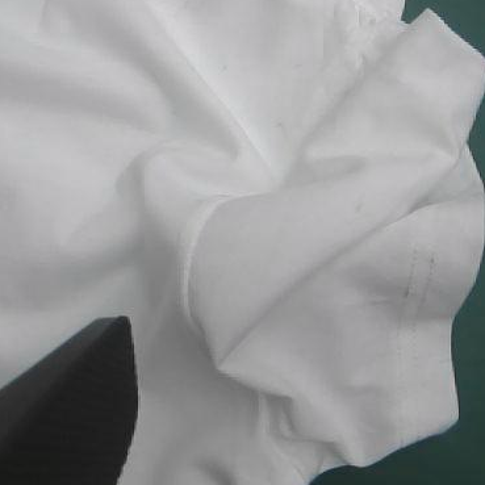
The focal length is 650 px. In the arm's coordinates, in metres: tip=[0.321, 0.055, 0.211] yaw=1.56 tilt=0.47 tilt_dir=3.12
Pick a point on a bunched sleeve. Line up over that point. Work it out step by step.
Bunched sleeve: at (352, 288)
Spot straight below the gripper: (312, 316)
Gap right in the picture ≈ 0.014 m
Gap up in the picture ≈ 0.009 m
Picture right, in the arm's axes = (cos(yaw), sin(yaw)) = (cos(1.56), sin(1.56)) = (0.011, 1.000)
Picture up, in the arm's axes = (-sin(yaw), cos(yaw)) = (-1.000, 0.011)
Move = gap right × picture right + gap up × picture up = 0.014 × (0.011, 1.000) + 0.009 × (-1.000, 0.011) = (-0.009, 0.014) m
Goal = tip + move = (0.321, 0.055) + (-0.009, 0.014) = (0.312, 0.069) m
Distance to move = √((-0.009)² + 0.014²) = 0.017 m
Lined up to begin with (within 0.02 m)? 0.017 < 0.02, so yes
